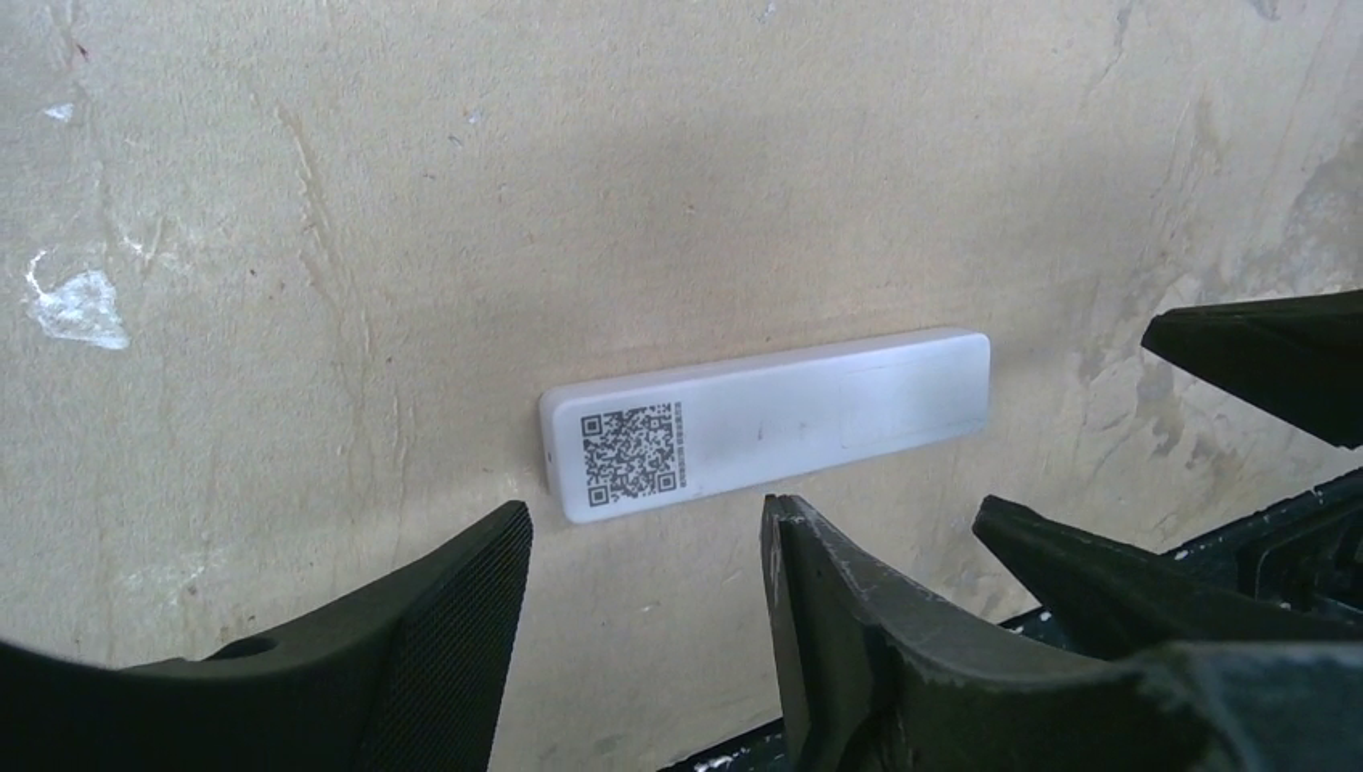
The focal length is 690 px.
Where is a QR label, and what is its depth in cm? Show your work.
Position in the image: (632, 438)
Opposite edges: (586, 461), (683, 447)
Size in the image = sqrt((683 - 586)^2 + (461 - 447)^2) = 98 px
Real size ≈ 2.7 cm
Depth = focal length * real size / size in the image = 690 * 2.7 / 98 = 19.0 cm
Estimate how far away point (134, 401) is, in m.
0.158
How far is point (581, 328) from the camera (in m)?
0.196
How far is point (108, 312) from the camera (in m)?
0.153
